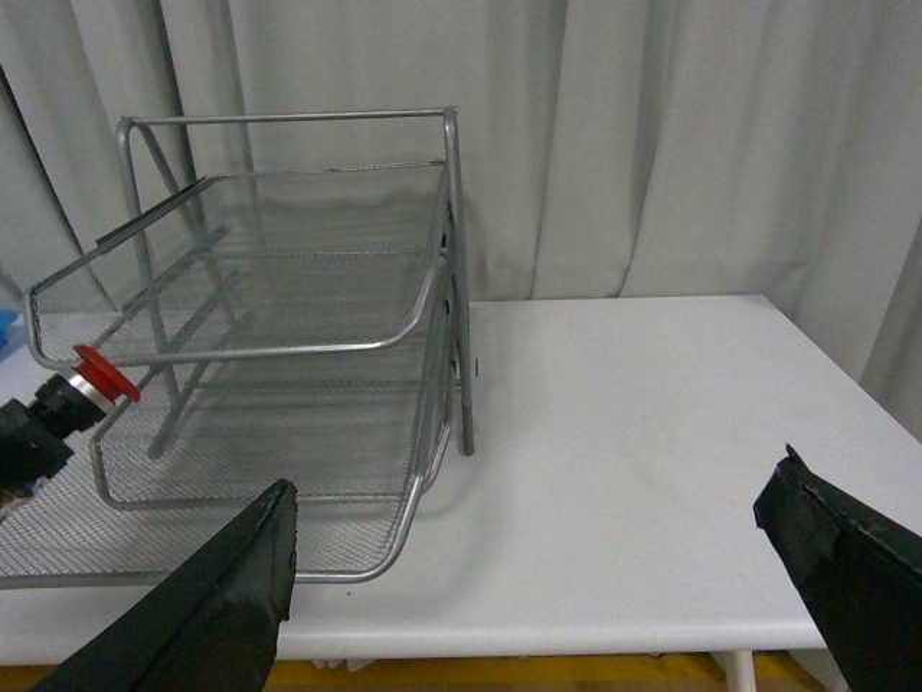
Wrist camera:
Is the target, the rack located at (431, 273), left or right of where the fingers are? To center on the rack located at (431, 273), the arm must translate left.
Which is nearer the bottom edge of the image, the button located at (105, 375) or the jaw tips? The jaw tips are nearer the bottom of the image than the button located at (105, 375).
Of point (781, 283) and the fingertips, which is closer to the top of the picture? Point (781, 283) is nearer the top of the picture than the fingertips.
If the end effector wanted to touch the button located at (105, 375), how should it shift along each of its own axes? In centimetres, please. In the end effector's own frame, reaching the button located at (105, 375) takes a move of 19.1 cm to the left, 8.7 cm down and 17.1 cm forward.
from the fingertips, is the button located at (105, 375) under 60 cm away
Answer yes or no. yes
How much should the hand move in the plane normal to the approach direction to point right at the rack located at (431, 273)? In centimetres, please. In gripper coordinates, pointing the fingers straight at the rack located at (431, 273) calls for a shift of 2.8 cm to the left and 6.6 cm down.
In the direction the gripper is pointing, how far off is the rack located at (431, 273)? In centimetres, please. The axial distance from the jaws to the rack located at (431, 273) is 25.7 cm.
